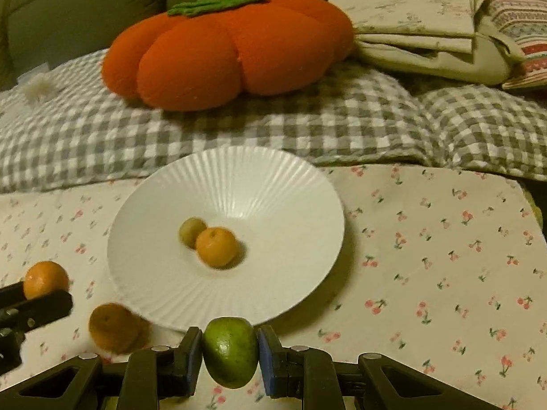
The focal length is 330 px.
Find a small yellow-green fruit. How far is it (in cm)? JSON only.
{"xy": [191, 231], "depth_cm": 30.7}
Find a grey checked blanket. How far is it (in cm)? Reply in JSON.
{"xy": [321, 125], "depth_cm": 35.8}
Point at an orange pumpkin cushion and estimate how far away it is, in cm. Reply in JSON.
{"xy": [227, 45], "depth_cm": 31.7}
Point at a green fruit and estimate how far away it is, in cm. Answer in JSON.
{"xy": [231, 351], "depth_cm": 12.7}
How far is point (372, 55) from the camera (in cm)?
42.3
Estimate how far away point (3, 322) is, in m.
0.136
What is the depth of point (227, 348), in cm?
12.7
